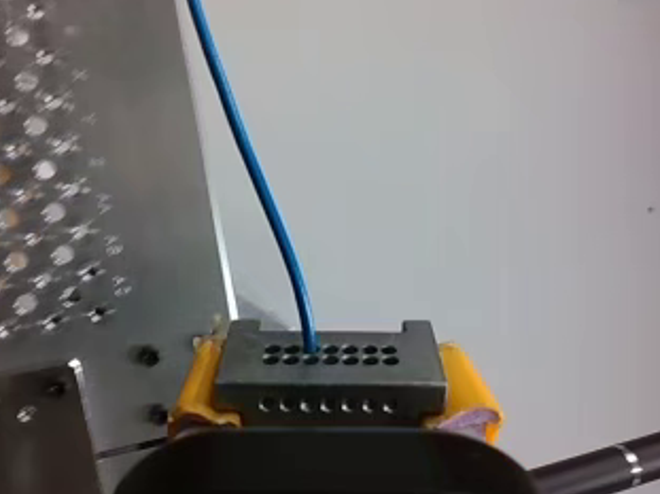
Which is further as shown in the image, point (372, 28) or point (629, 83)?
point (629, 83)

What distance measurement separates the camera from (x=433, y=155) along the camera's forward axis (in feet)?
1.158

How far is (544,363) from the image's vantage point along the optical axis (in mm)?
382

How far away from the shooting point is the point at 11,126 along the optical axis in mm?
287

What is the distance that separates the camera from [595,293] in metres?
0.388

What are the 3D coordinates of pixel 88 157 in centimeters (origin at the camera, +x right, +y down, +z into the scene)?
(-11.2, -4.1, 29.8)

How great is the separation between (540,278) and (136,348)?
23.0 centimetres

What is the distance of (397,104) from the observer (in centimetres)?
34.5

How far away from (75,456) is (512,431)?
243mm

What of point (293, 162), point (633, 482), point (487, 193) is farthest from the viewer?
point (633, 482)

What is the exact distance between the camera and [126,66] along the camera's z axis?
301mm

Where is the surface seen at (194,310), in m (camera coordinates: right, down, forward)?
(-0.067, 0.032, 0.316)

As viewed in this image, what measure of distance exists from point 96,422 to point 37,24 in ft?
0.609

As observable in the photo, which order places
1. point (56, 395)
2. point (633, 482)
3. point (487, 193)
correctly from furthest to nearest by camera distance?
point (633, 482)
point (487, 193)
point (56, 395)

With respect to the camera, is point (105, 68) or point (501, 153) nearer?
point (105, 68)

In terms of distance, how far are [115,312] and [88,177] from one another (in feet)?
0.214

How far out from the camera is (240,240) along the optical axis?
1.100 feet

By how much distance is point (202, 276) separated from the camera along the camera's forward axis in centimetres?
31.6

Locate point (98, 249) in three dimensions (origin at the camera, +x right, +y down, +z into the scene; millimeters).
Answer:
(-109, 1, 301)

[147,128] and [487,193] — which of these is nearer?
[147,128]

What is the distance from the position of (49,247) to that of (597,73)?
31.3 cm

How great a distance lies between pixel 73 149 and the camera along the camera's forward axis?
29.6 centimetres

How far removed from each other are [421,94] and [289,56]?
7.4 centimetres
